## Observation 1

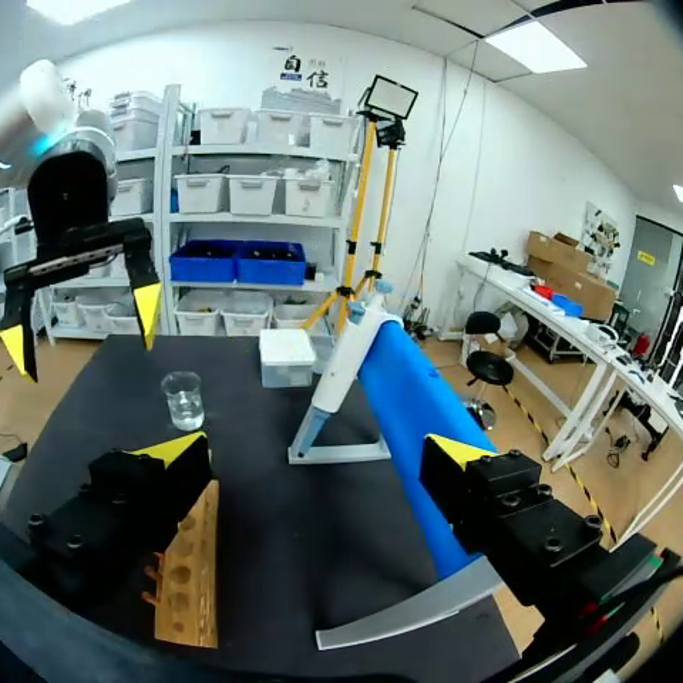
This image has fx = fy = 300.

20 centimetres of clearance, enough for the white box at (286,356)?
yes
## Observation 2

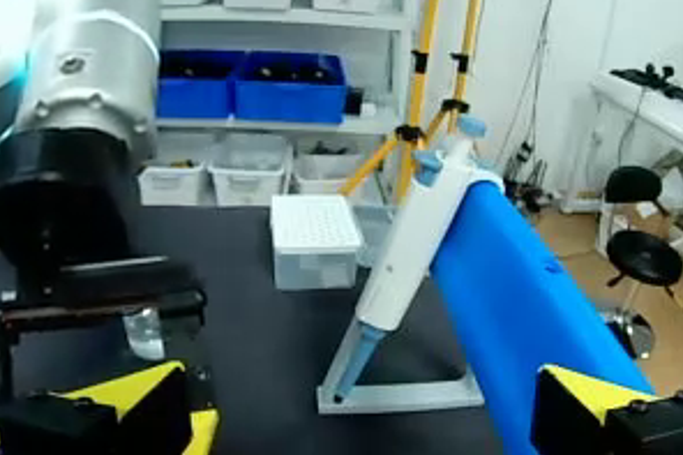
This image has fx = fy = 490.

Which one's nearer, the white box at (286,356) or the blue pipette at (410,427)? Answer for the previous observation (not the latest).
the blue pipette
